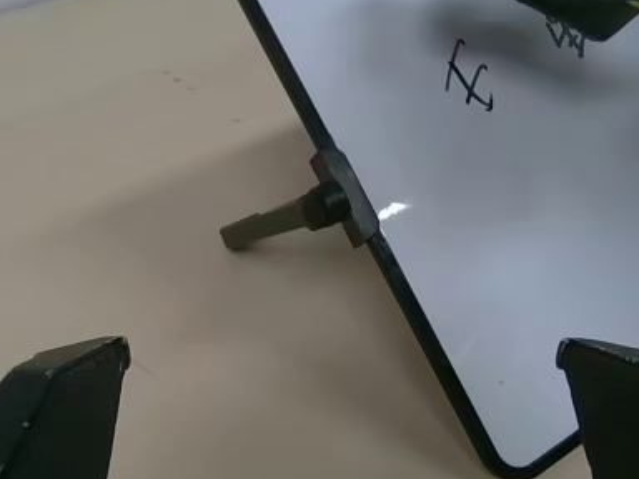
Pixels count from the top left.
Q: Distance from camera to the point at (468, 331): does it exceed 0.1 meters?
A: Yes.
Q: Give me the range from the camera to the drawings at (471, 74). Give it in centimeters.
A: Measured from the camera, the drawings at (471, 74) is 24.4 centimeters away.
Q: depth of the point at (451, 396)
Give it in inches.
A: The point at (451, 396) sits 8.2 inches from the camera.
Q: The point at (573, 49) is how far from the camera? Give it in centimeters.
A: The range from the camera to the point at (573, 49) is 26.3 centimeters.
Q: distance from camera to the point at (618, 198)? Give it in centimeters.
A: The point at (618, 198) appears at a camera distance of 25.1 centimeters.
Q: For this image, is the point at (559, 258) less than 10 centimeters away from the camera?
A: No.
